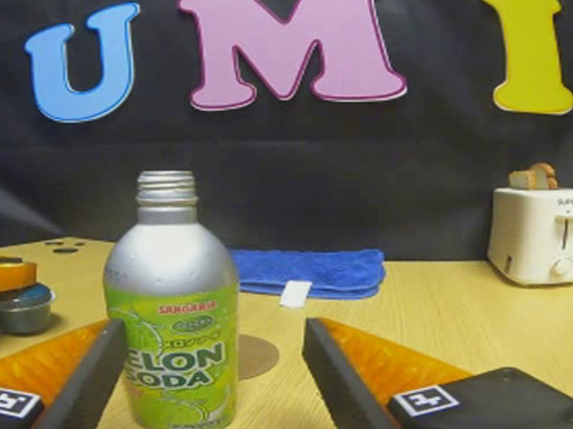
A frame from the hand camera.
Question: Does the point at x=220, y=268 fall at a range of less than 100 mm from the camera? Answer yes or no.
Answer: no

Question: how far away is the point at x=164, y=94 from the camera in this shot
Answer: around 728 mm

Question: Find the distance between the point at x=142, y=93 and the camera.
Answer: around 729 mm

